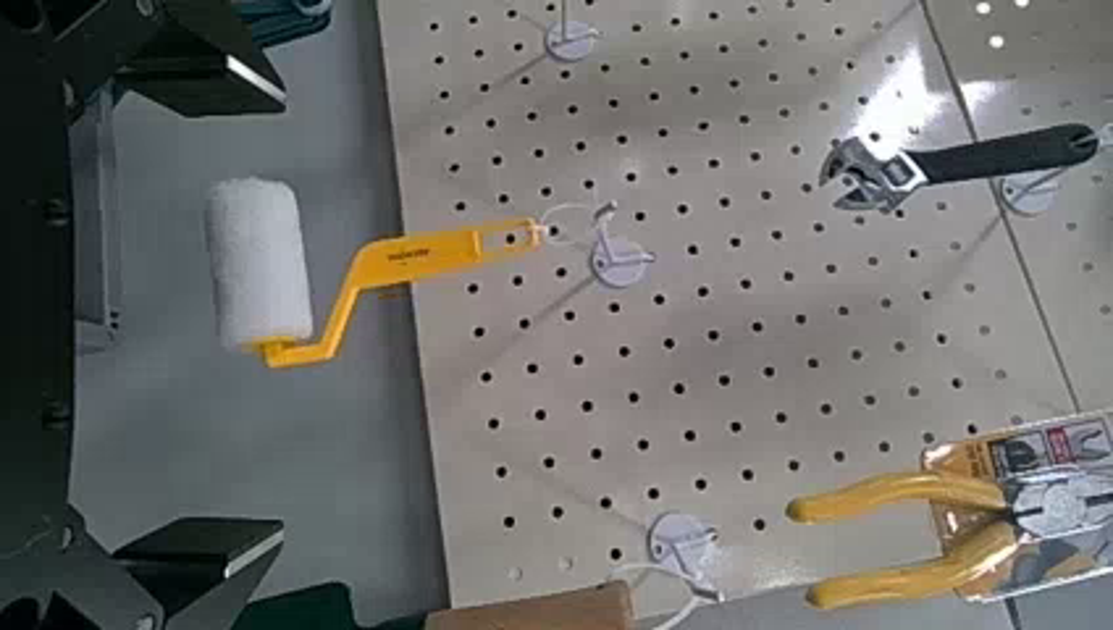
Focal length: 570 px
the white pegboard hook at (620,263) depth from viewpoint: 36.9 centimetres
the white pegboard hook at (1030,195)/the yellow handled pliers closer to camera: the yellow handled pliers
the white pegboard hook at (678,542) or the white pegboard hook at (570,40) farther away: the white pegboard hook at (570,40)
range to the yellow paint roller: 26.4 centimetres
